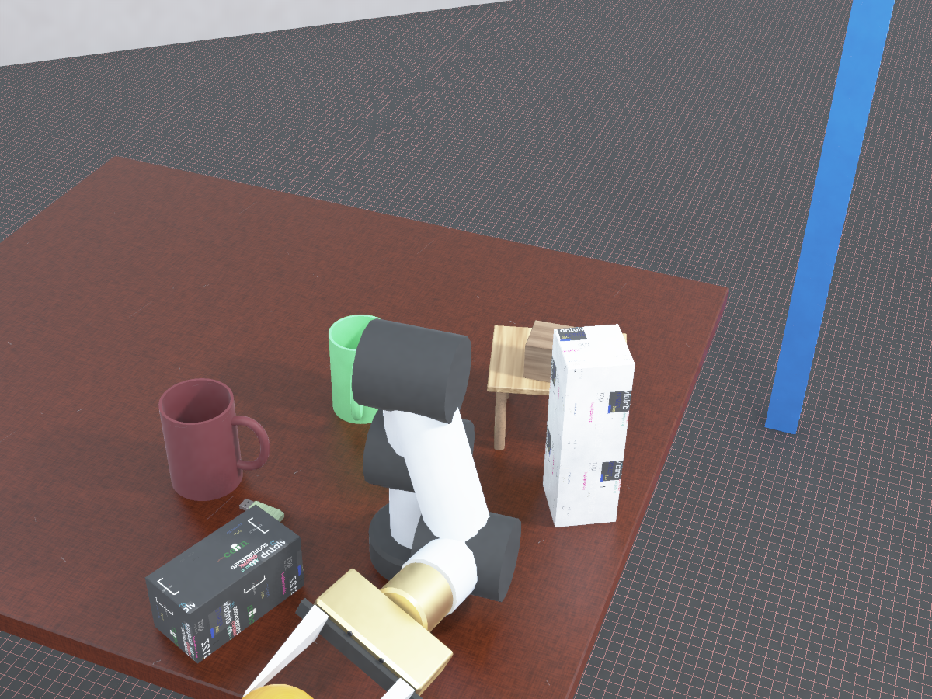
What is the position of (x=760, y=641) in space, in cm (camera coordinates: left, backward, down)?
(-50.4, -212.6, 49.9)

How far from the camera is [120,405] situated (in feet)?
4.715

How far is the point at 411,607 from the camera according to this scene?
1.054m

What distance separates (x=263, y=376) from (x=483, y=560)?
0.475m

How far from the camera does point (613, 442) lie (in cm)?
122.8

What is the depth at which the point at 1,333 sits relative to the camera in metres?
1.545

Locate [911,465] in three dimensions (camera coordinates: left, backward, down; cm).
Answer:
(-89.4, -249.4, 23.3)

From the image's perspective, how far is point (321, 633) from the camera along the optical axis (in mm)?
1029

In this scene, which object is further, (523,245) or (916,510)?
(916,510)

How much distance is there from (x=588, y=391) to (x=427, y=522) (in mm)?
198

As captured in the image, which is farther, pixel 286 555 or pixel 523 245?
pixel 523 245

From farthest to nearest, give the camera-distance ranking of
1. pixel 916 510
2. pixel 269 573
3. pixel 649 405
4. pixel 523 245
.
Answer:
pixel 916 510 → pixel 523 245 → pixel 649 405 → pixel 269 573

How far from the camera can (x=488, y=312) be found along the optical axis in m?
1.598

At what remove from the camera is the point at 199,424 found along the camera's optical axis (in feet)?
4.102

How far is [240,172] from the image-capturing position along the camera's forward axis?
3.423 meters

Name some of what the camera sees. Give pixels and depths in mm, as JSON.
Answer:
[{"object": "mug", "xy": [206, 443], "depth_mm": 1267}]

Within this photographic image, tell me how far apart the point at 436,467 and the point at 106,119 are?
9.441 feet

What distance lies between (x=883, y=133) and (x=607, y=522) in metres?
2.745
